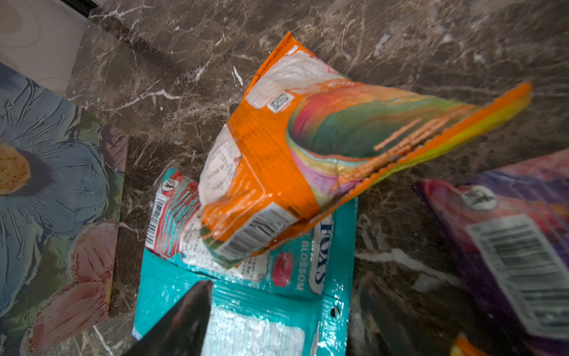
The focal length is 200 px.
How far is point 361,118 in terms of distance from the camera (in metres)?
0.074

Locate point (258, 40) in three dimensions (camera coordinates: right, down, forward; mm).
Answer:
(-25, -125, 196)

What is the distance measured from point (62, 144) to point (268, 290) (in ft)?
0.827

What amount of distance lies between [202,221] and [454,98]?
152 millimetres

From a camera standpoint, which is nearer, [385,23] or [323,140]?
[323,140]

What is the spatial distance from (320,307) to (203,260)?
0.248 feet

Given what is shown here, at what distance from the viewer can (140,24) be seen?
0.316 meters

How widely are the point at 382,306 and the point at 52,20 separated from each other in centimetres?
74.3

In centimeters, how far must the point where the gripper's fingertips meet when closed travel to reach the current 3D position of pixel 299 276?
2.2

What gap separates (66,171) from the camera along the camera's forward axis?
20.3cm

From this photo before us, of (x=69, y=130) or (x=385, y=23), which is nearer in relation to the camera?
(x=385, y=23)

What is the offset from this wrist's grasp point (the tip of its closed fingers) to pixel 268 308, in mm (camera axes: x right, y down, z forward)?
(-10, 20, 20)

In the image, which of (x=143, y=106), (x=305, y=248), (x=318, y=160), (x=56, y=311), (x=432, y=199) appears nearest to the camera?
(x=318, y=160)

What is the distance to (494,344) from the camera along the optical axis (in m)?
0.094

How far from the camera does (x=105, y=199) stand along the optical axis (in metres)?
0.236

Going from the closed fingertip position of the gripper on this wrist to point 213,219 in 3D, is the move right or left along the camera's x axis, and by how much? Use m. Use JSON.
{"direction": "left", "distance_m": 0.028}

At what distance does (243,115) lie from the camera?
0.110m

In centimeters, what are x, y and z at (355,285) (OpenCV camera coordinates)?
(4.5, 6.3, 12.4)

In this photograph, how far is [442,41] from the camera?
0.125 meters

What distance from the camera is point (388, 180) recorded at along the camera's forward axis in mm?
125

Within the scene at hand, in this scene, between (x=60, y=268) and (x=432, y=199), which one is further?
(x=60, y=268)

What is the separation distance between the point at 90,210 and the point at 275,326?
0.239 meters

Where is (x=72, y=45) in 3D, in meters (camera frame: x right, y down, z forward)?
(-0.492, -0.285, 0.462)

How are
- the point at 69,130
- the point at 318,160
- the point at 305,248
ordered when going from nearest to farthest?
the point at 318,160 < the point at 305,248 < the point at 69,130

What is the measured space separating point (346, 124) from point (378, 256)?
0.086 meters

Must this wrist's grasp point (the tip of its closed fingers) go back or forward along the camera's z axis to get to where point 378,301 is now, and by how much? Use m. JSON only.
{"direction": "back", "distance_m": 0.017}

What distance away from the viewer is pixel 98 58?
0.367 meters
